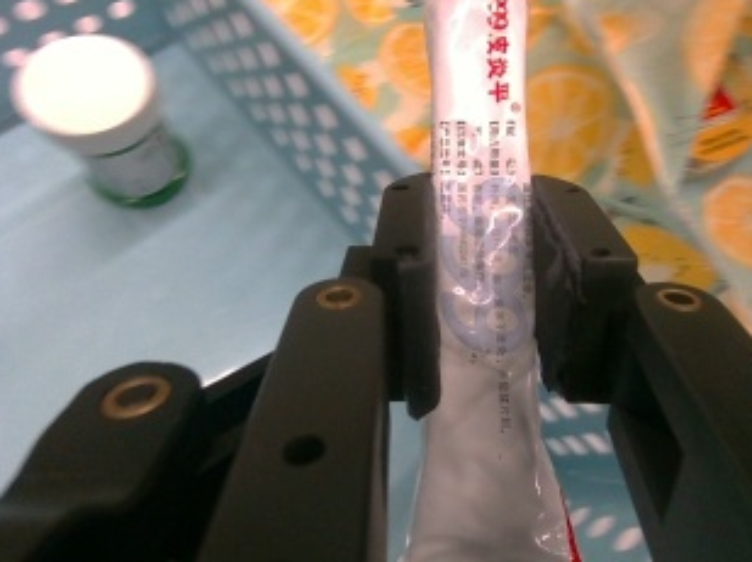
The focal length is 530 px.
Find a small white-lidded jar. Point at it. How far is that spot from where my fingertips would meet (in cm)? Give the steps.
Where the fingertips would meet: at (468, 247), depth ~ 10.8 cm
Small white-lidded jar: at (86, 88), depth ~ 17.2 cm
Forward = object depth - fingertip depth = 17.2 - 10.8 = 6.4 cm
Right of the fingertips ~ -12.3 cm
Down from the fingertips ~ -5.5 cm
Straight-line distance = sqrt(forward**2 + right**2 + down**2) = sqrt(6.4**2 + (-12.3)**2 + (-5.5)**2) = 14.9 cm
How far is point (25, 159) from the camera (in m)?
0.218
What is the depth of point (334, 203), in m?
0.214
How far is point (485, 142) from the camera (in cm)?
9.7
